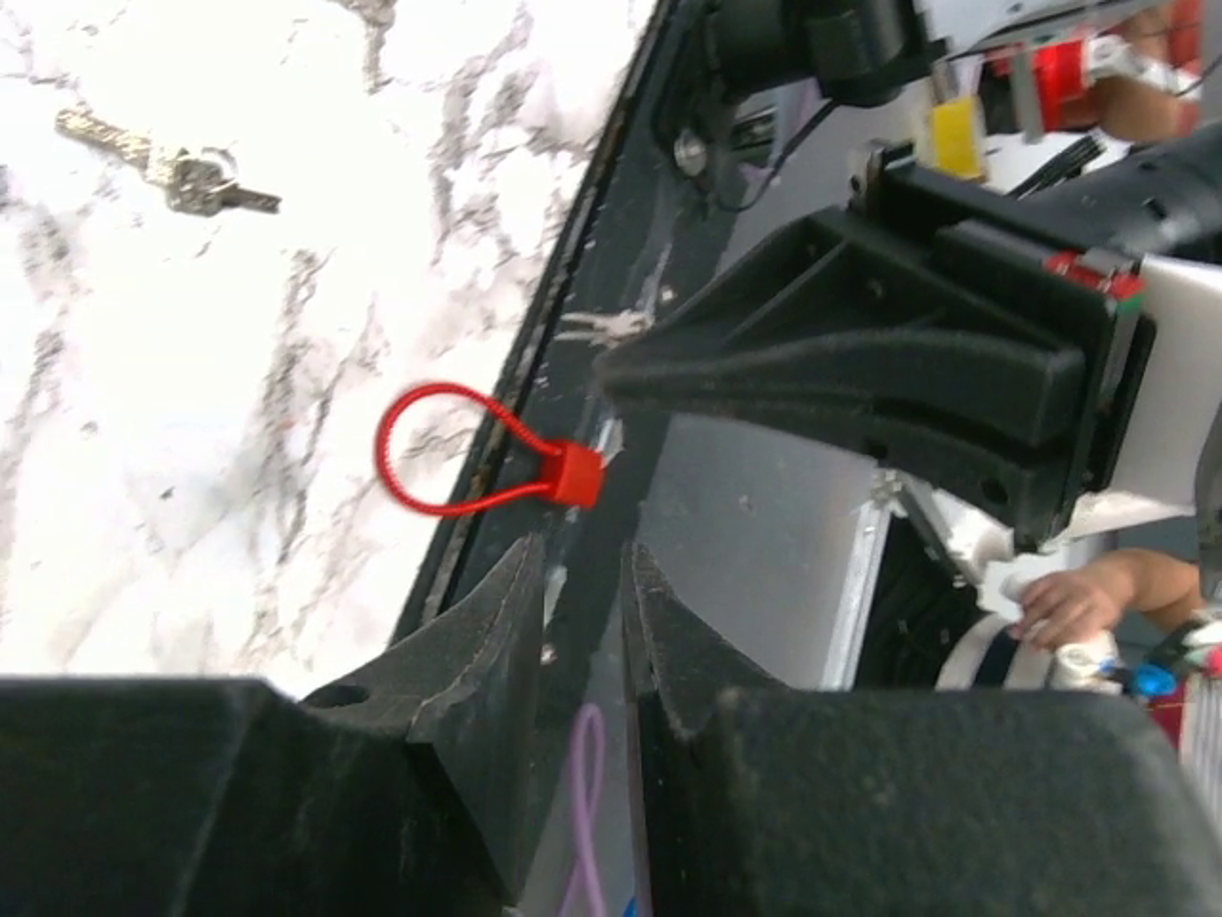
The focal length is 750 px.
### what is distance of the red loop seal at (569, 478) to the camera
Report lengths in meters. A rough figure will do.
0.41m, roughly.

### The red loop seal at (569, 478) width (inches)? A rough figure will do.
Best guess: 2in.

